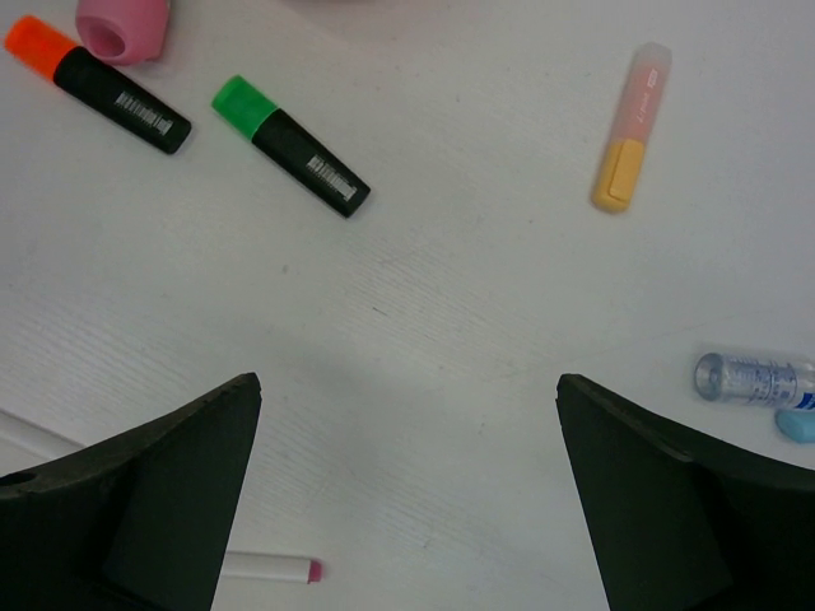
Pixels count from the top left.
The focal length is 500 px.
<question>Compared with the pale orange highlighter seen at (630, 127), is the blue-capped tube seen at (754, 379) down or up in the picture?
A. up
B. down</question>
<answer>B.</answer>
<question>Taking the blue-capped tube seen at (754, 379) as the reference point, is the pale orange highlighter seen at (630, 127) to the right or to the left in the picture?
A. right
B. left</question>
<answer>B.</answer>
